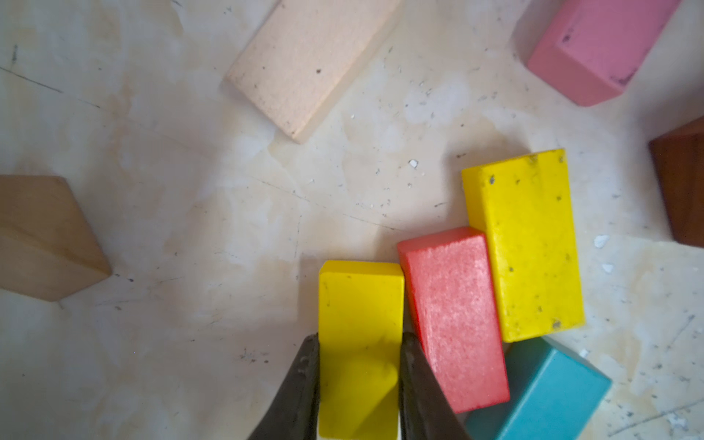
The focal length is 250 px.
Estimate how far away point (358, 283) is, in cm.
8.4
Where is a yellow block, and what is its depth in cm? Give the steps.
Location: (362, 305)
Edge pixels: (319, 349), (399, 351)
Span in the image = √((399 - 319)² + (351 - 349)²) = 80 px
Actual span ≈ 2.8 cm
Depth = focal length · actual span / span in the image = 250 · 2.8 / 80 = 8.8 cm
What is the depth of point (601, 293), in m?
0.102
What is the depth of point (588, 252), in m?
0.100
